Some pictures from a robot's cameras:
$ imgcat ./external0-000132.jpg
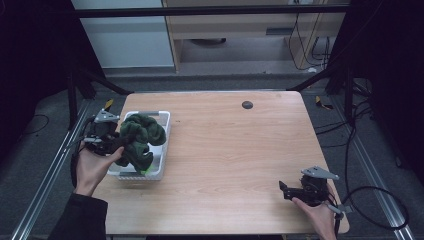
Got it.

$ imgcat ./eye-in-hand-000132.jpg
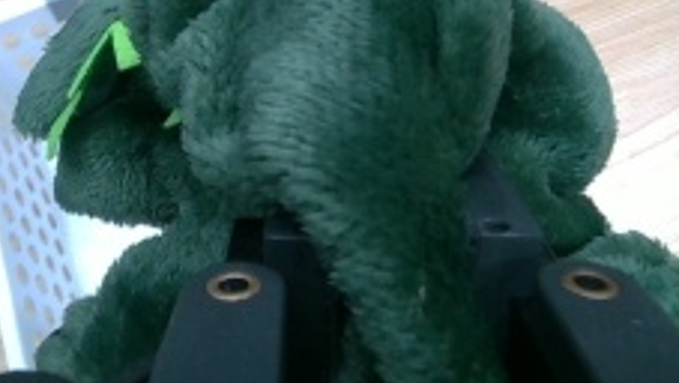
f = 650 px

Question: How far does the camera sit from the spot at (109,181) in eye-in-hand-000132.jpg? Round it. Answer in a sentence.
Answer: The photo places the spot at (109,181) in eye-in-hand-000132.jpg at a depth of 0.13 m.

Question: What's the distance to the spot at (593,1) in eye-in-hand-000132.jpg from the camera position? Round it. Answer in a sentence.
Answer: The photo places the spot at (593,1) in eye-in-hand-000132.jpg at a depth of 0.37 m.

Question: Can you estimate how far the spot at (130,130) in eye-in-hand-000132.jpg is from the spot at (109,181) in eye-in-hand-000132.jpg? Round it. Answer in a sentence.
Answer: Measured in 3D, the distance from the spot at (109,181) in eye-in-hand-000132.jpg to the spot at (130,130) in eye-in-hand-000132.jpg is 0.01 m.

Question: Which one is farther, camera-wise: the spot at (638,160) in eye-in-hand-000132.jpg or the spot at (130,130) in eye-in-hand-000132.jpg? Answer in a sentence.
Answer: Given the spot at (638,160) in eye-in-hand-000132.jpg and the spot at (130,130) in eye-in-hand-000132.jpg, the farther one from the lens is the spot at (638,160) in eye-in-hand-000132.jpg.

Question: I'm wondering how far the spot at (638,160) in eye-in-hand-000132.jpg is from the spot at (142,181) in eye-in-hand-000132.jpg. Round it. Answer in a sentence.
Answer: distance from the spot at (142,181) in eye-in-hand-000132.jpg to the spot at (638,160) in eye-in-hand-000132.jpg is roughly 0.27 m

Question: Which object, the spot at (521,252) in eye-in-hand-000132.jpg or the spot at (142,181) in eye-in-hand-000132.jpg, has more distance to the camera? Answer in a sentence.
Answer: Looking at the spot at (521,252) in eye-in-hand-000132.jpg and the spot at (142,181) in eye-in-hand-000132.jpg, the one further back is the spot at (142,181) in eye-in-hand-000132.jpg.

